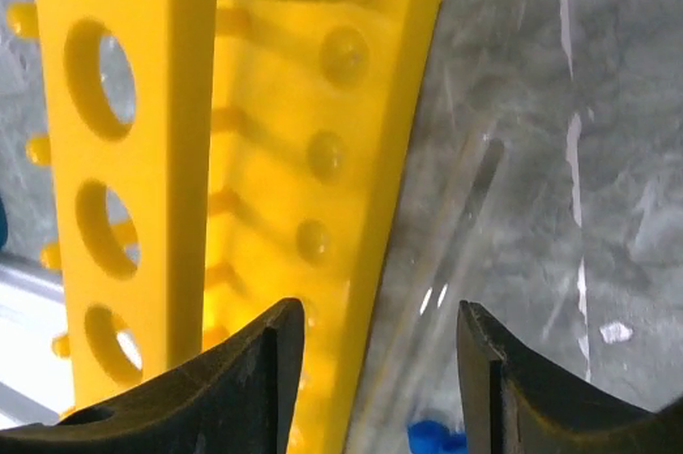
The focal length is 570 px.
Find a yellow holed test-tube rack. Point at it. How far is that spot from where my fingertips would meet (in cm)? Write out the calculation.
Where the fingertips would meet: pixel (380, 317), depth ≈ 14.9 cm
Yellow holed test-tube rack: pixel (255, 158), depth ≈ 19.6 cm
Ahead = object depth − fingertip depth = 19.6 − 14.9 = 4.7 cm
Right of the fingertips ≈ -4.5 cm
Down from the fingertips ≈ -4.9 cm
Straight-line distance = √(ahead² + right² + down²) = √(4.7² + (-4.5)² + (-4.9)²) = 8.1 cm
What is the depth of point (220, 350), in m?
0.110
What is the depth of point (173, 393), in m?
0.088
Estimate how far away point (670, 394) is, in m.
0.161
